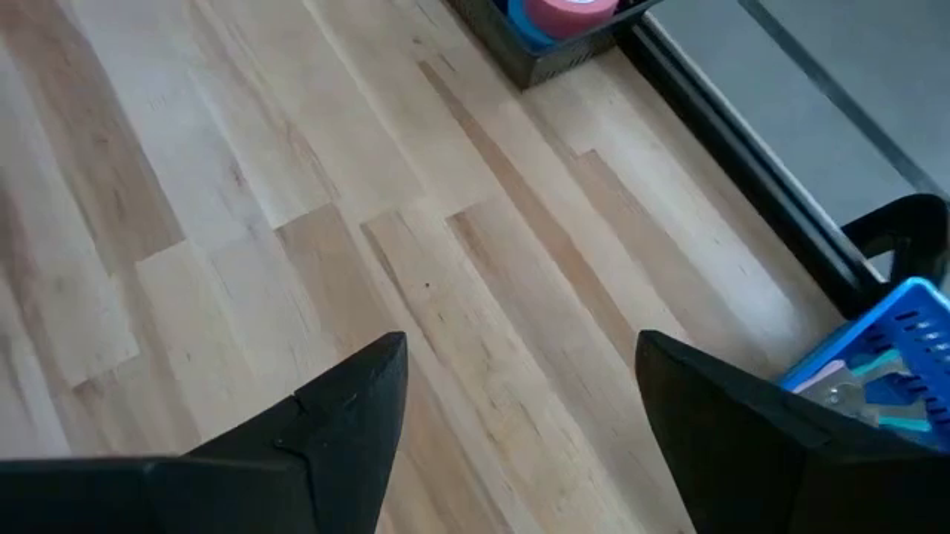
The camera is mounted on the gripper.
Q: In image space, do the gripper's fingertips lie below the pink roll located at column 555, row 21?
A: Yes.
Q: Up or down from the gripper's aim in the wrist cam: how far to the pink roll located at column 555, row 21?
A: It's 9.5 cm up.
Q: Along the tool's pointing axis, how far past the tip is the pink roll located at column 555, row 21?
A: 24.4 cm from the fingertips.
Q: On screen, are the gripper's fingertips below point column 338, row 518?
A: No.
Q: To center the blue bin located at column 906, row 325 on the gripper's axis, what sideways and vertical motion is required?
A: It's 22.2 cm to the right and 6.7 cm down.
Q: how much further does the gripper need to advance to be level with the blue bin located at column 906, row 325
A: About 13.8 cm.
